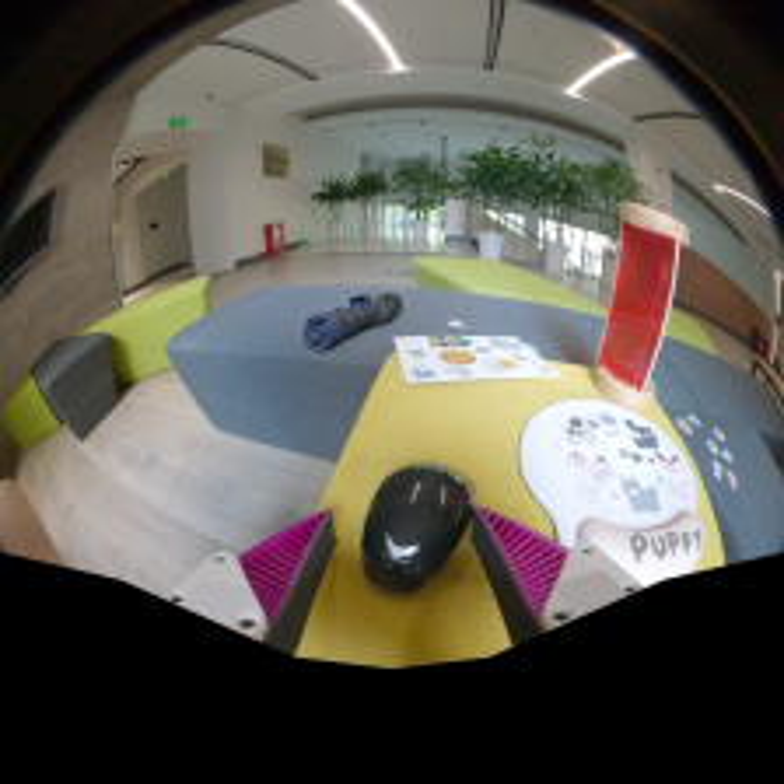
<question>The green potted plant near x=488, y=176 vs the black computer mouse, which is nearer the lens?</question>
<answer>the black computer mouse</answer>
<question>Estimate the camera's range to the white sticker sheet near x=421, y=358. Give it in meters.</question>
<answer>approximately 0.406 m</answer>
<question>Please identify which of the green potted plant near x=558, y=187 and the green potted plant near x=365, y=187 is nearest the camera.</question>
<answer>the green potted plant near x=558, y=187</answer>
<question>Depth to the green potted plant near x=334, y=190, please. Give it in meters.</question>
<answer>approximately 5.348 m</answer>
